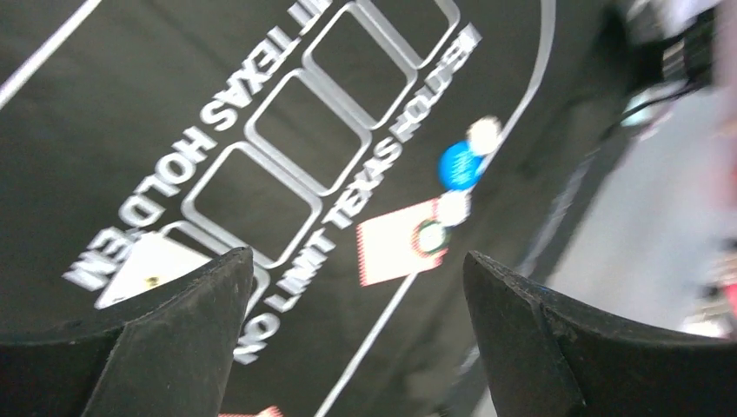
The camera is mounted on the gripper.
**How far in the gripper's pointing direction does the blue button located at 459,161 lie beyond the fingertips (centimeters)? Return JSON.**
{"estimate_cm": 21.4}

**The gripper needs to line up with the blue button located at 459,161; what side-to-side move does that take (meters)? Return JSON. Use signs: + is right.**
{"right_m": 0.106}

